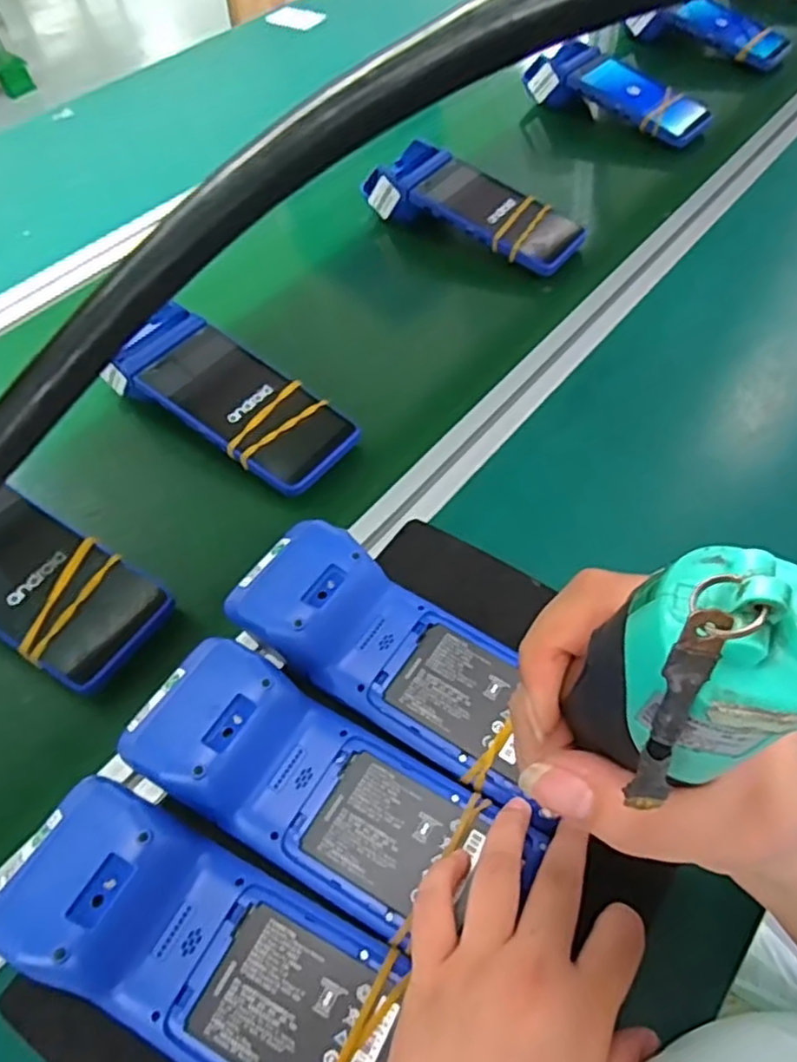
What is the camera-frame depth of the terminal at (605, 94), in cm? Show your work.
Edge pixels: (529, 63), (710, 122)
Physical size across the view ≈ 22.3 cm
Size in pixels = √((710 - 529)² + (122 - 63)²) = 190 px
Focal length ≈ 690 px
Depth = focal length · physical size / size in pixels = 690 · 22.3 / 190 = 81.0 cm
